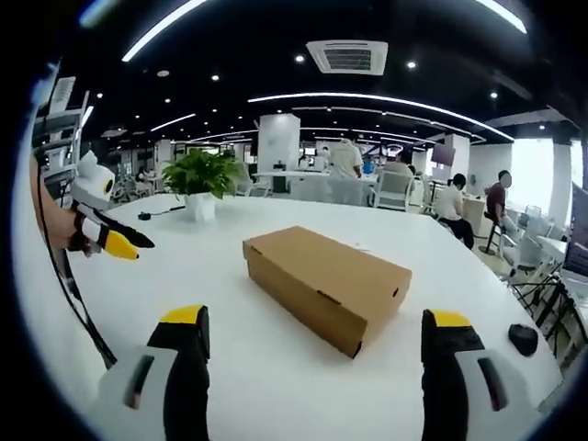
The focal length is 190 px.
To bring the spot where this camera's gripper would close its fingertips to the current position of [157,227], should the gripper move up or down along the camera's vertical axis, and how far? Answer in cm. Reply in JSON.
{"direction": "up", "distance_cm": 4.3}

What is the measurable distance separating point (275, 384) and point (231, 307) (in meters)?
0.176

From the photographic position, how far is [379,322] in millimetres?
232

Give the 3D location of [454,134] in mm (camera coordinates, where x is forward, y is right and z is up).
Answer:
(4240, 4564, 2815)

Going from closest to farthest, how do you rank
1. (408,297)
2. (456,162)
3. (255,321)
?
(255,321), (408,297), (456,162)

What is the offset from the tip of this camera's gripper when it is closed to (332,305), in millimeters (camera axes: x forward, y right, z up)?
(102, 19, -47)

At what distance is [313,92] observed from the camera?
3550 millimetres

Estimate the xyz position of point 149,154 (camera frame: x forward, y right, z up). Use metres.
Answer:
(4.708, -5.553, 2.449)

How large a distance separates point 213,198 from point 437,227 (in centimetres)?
112.0

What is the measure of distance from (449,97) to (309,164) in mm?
4470

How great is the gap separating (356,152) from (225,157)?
2314 millimetres

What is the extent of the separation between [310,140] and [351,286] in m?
6.277

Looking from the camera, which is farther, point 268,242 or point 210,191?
point 210,191

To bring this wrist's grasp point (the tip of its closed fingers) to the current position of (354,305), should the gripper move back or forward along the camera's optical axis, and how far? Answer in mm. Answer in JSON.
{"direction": "forward", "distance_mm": 90}

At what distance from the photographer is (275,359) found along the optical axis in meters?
0.222

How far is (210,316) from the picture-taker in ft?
0.938

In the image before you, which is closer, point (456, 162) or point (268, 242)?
point (268, 242)

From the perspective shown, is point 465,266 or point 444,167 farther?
point 444,167

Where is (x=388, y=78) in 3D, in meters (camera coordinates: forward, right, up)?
(2.581, 1.483, 2.708)

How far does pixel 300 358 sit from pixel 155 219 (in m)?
0.985

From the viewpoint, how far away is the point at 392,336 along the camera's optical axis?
261 mm

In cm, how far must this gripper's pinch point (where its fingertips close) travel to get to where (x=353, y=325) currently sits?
11.5

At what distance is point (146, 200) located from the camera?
1.202 meters

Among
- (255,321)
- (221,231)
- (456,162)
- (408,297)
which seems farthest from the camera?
(456,162)

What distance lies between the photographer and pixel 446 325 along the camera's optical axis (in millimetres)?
67

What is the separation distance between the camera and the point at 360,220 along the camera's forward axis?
878mm

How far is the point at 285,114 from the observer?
5128mm
